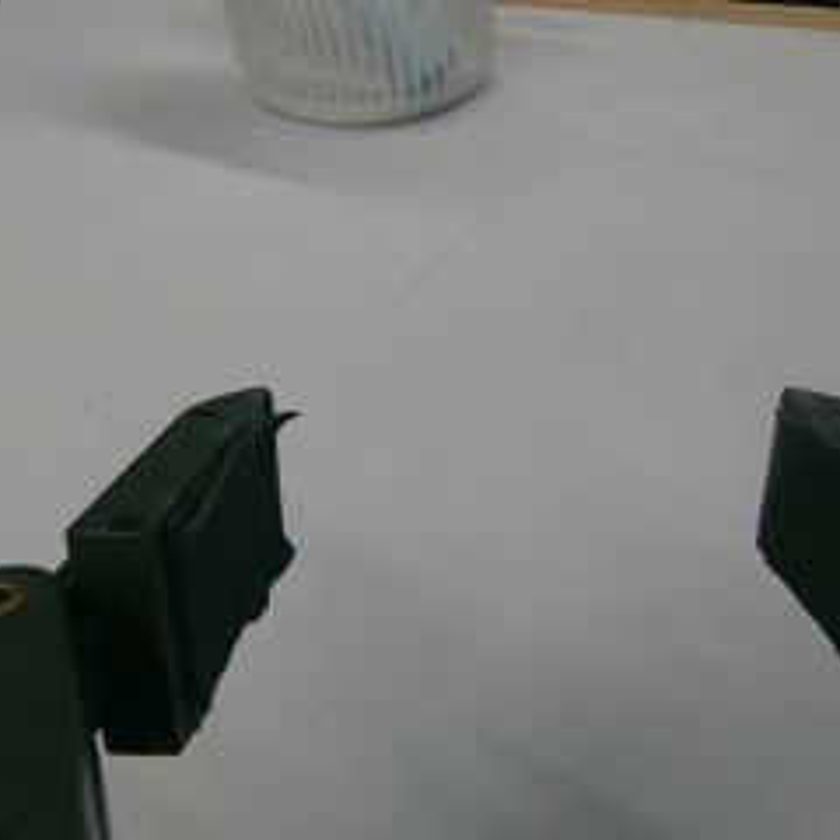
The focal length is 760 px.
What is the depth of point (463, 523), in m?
0.179
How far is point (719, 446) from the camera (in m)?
0.188
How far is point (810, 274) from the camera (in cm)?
23.4
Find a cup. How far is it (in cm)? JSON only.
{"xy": [358, 54], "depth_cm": 31.1}
